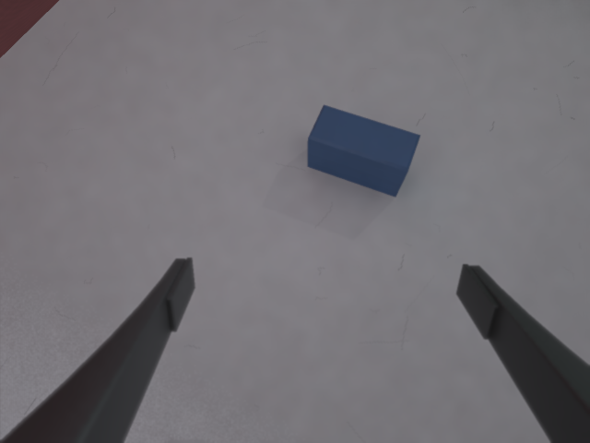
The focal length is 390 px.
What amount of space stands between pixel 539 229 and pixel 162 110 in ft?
0.685

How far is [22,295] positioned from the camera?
0.187m

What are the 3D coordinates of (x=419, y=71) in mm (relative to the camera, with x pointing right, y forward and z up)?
(73, 230, 88)

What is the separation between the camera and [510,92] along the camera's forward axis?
223 millimetres

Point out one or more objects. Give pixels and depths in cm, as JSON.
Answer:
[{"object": "block", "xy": [360, 149], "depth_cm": 17.8}]

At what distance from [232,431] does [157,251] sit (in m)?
0.089

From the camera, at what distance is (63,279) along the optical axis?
0.190 meters

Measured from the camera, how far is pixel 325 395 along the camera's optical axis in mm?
167

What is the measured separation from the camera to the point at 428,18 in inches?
9.66

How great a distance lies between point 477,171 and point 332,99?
8.8 cm

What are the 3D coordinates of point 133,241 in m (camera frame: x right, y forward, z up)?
(-0.080, 0.196, -0.010)

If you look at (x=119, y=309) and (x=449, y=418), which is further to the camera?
(x=119, y=309)

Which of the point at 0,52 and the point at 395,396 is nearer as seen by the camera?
the point at 395,396

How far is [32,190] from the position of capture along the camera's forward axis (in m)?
0.208

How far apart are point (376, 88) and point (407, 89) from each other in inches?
0.70

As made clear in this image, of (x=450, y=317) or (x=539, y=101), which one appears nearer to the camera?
(x=450, y=317)

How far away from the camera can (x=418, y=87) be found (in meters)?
0.226

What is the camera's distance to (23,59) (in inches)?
9.56
